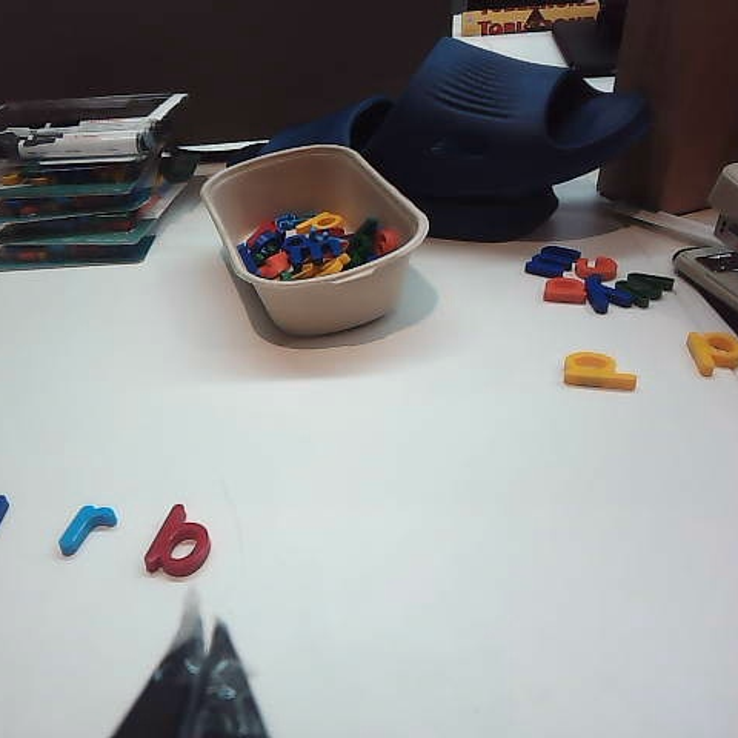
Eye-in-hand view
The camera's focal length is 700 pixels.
The TCP must translate sideways to align with the beige bowl at (386, 260), by 2.6 in right.
The distance between the lens and the beige bowl at (386, 260) is 14.7 in.
